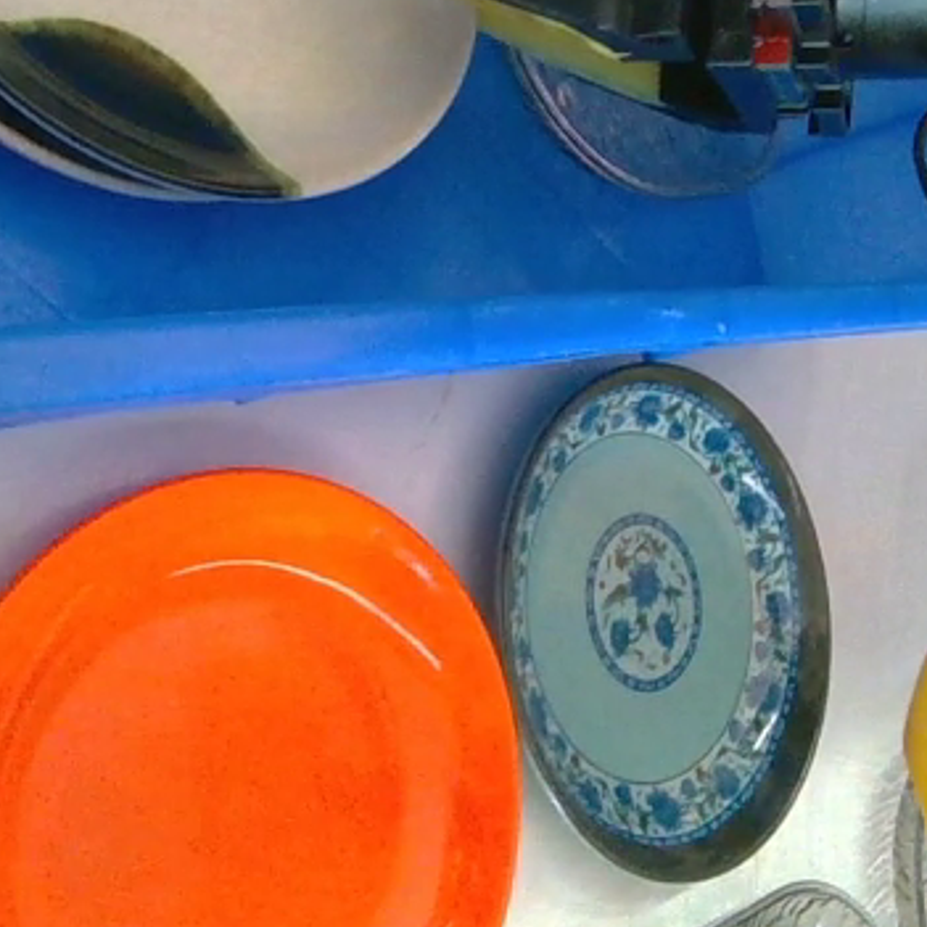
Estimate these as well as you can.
(1) In the camera frame, which vertical direction should the end effector take to move away from the orange plate at pixel (225, 727): up or down?
Solution: up
(2) In relation to the blue-white patterned plate at pixel (666, 632), is the orange plate at pixel (225, 727) right or left in the image?
Solution: left
